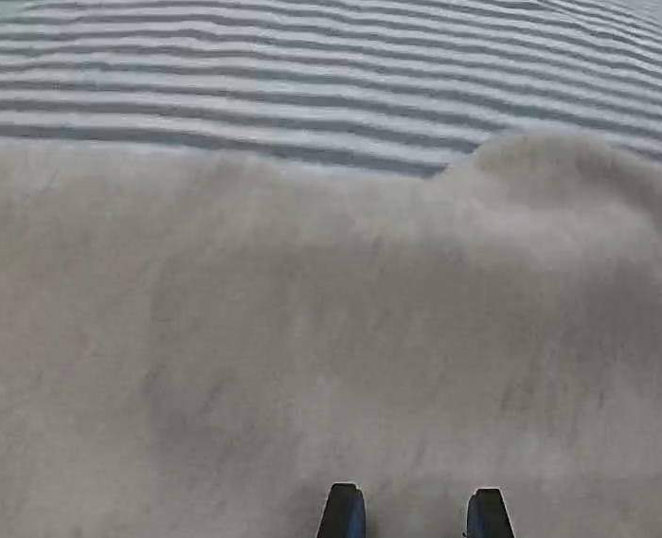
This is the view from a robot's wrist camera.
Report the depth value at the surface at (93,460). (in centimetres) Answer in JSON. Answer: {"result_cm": 12.0}
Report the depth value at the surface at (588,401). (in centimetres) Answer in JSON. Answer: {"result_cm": 13.5}
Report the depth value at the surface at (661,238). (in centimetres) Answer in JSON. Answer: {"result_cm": 16.9}
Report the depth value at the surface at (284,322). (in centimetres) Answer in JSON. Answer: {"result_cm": 14.5}
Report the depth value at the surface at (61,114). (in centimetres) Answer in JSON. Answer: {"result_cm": 21.6}
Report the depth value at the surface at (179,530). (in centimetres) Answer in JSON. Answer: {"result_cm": 11.1}
